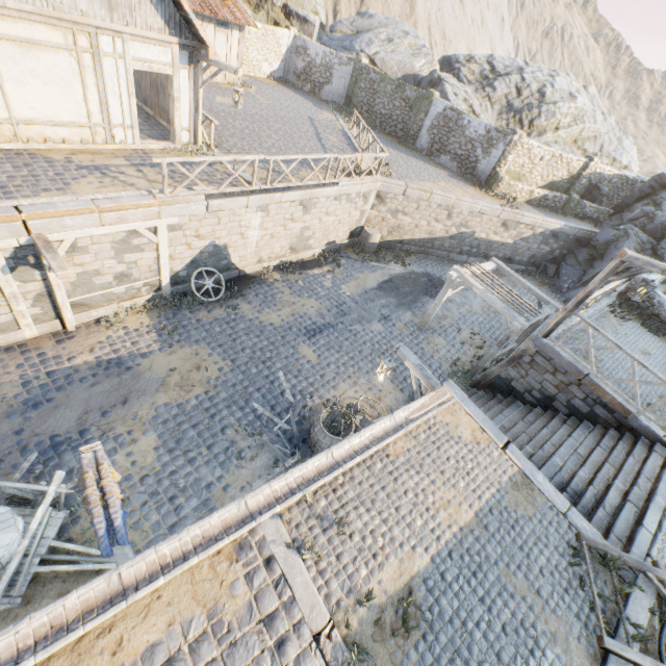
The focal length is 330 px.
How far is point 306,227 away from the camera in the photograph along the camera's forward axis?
46.6 ft

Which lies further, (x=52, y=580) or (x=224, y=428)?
(x=224, y=428)

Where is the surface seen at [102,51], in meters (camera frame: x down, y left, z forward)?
(-7.61, 6.23, 9.00)

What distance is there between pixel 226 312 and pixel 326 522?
845 centimetres

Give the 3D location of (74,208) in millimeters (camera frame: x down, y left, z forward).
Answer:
(-2894, 6018, 7750)

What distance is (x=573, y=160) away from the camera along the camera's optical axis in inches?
805

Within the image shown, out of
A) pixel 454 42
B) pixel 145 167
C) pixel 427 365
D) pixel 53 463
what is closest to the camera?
pixel 53 463

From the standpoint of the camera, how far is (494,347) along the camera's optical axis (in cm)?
1158

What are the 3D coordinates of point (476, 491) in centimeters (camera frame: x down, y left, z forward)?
(276, -249, 579)

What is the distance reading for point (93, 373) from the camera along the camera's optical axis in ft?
28.6

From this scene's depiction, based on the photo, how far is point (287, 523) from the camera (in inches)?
179

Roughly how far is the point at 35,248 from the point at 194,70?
7.59 m

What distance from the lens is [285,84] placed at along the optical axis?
25406mm

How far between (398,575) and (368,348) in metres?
8.35

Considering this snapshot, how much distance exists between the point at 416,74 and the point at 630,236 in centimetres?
1813

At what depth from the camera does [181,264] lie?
1092cm

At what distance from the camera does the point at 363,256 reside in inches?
657

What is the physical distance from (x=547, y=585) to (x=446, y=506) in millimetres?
1739

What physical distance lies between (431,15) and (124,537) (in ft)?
202

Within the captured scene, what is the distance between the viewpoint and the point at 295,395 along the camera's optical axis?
394 inches

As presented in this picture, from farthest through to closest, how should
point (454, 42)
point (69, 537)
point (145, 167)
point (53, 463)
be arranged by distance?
1. point (454, 42)
2. point (145, 167)
3. point (53, 463)
4. point (69, 537)

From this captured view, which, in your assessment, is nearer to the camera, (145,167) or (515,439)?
(515,439)

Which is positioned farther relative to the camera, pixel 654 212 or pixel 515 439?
pixel 654 212
